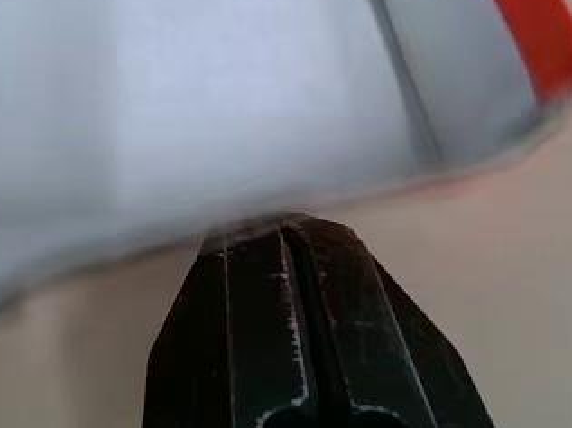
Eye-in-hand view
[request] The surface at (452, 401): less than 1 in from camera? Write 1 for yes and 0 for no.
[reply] 0
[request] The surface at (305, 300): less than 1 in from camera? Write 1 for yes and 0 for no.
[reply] 0
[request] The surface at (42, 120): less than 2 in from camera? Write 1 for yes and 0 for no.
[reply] 0
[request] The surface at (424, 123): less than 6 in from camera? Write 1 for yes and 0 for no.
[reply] 1
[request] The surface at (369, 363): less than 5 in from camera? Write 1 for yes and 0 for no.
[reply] 1
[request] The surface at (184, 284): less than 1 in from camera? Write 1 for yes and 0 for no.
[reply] 0
